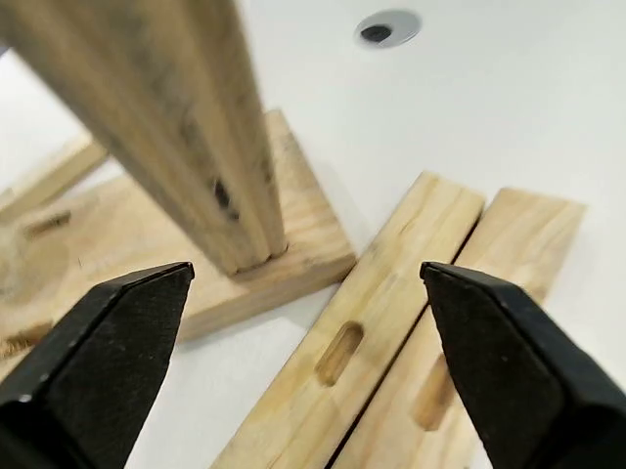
> Point (490, 341) and point (519, 239): how much farther off is the second one (mm)? A rough figure will do.
78mm.
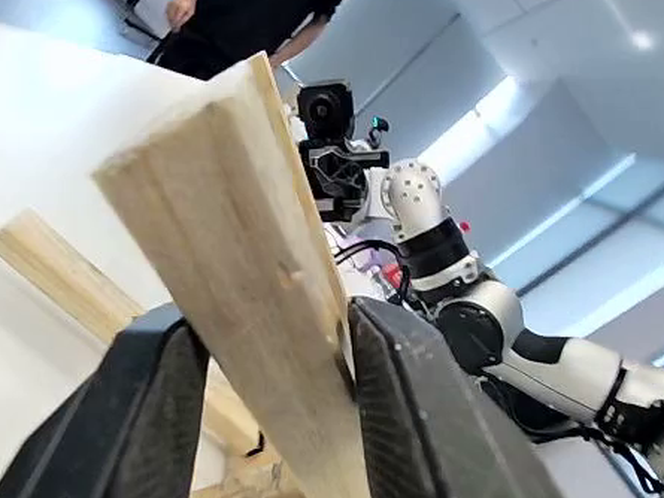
> Point (300, 316) and point (657, 448): how much farther off is the second one (mm)? A rough figure will do.
297mm.
